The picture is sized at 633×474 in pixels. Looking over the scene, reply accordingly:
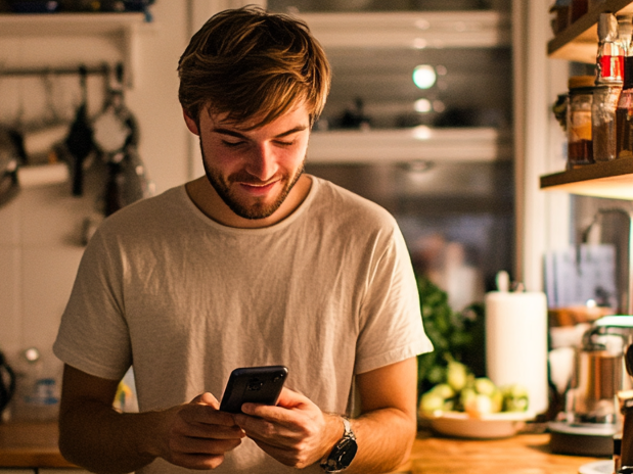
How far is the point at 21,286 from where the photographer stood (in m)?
2.99

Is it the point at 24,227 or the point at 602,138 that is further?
the point at 24,227

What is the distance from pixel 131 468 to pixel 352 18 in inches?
76.6

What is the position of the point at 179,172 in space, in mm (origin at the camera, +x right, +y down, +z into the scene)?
(-395, -187, 3019)

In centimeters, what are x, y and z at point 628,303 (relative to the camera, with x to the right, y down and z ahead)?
(76, 16, 263)

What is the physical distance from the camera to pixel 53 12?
2.90m

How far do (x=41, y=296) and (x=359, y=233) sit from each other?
173 cm

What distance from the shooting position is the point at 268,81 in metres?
1.34

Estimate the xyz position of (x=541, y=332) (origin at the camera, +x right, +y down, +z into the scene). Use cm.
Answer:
(58, 25, 279)

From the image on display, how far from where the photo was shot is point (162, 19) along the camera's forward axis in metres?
3.05

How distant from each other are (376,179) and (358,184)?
57mm

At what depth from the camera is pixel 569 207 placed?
9.96 feet

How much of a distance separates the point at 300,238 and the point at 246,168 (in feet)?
0.49

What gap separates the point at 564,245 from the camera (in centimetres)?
303

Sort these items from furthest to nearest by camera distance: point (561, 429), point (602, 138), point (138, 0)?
point (138, 0) > point (561, 429) > point (602, 138)

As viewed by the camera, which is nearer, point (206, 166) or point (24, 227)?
point (206, 166)

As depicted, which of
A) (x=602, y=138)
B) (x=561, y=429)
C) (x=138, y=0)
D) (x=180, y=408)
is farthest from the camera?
(x=138, y=0)

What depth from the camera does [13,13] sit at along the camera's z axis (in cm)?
290

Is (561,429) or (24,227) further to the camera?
(24,227)

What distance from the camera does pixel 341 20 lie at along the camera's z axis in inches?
122

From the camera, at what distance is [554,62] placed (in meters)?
3.04

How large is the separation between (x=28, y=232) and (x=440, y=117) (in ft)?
4.13

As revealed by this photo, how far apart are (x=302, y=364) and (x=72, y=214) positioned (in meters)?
1.71
